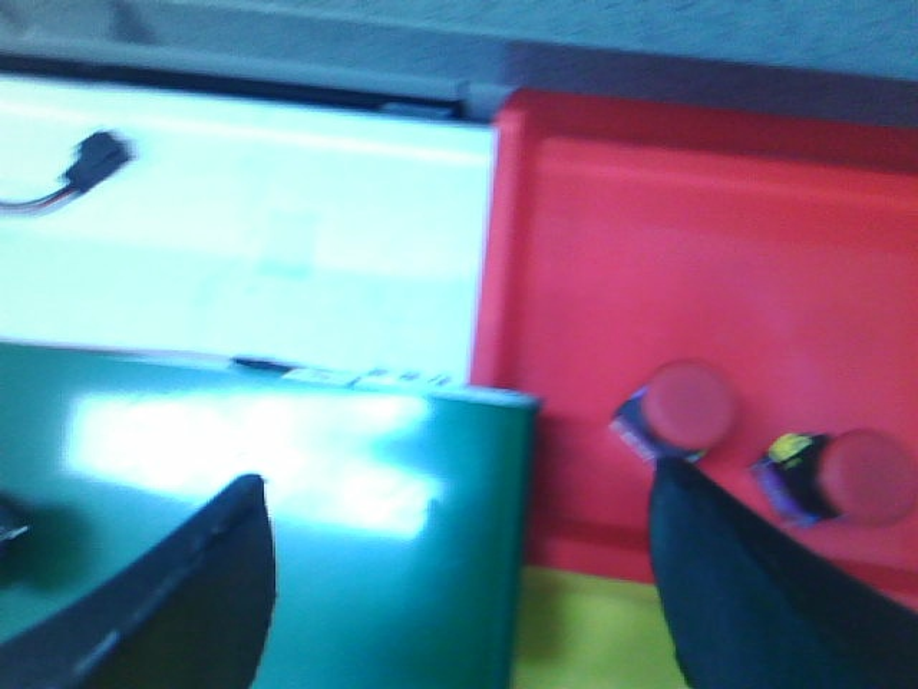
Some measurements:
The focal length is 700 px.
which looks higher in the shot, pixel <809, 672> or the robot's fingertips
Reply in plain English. In the shot, the robot's fingertips appear higher than pixel <809, 672>.
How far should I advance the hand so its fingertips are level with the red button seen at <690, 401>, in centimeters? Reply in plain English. Ignoring sideways offset, the red button seen at <690, 401> is ahead of the fingertips along the gripper's axis by 16.4 cm.
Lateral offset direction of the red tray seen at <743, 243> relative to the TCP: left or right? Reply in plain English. To center on the red tray seen at <743, 243>, the arm must translate right.
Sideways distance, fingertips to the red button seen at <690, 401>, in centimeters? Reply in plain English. Measured sideways from the fingers, the position of the red button seen at <690, 401> is 9.2 cm to the right.
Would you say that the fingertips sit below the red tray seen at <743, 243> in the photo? Yes.
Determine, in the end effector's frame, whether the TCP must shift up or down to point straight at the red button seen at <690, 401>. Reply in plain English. In the gripper's own frame, the vertical direction toward the red button seen at <690, 401> is down.
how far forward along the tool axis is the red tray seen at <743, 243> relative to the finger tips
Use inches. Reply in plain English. Along the gripper's pointing direction, the red tray seen at <743, 243> lies ahead of the fingertips by 11.0 in.
